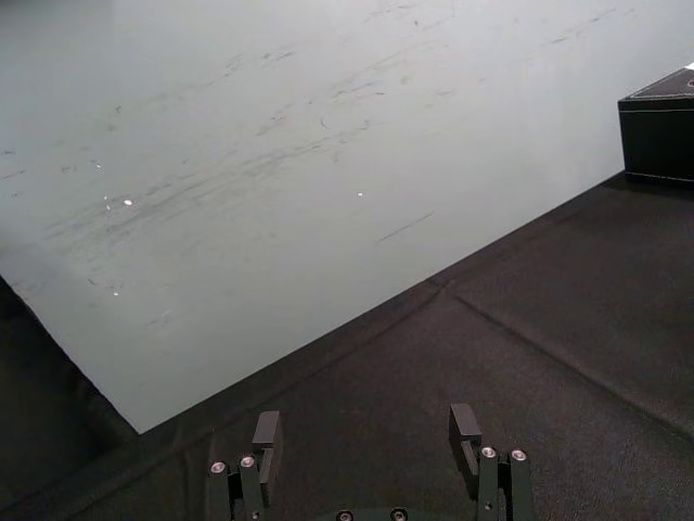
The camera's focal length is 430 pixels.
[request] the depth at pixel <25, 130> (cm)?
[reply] Looks like 59.2 centimeters.
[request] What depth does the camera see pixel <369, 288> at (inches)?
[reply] Roughly 28.4 inches from the viewpoint.
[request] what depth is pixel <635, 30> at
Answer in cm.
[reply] 72.8 centimeters, roughly.
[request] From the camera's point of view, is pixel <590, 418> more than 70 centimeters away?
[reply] No
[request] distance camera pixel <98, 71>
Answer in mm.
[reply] It's 583 millimeters away.
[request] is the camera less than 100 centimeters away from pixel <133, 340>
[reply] Yes
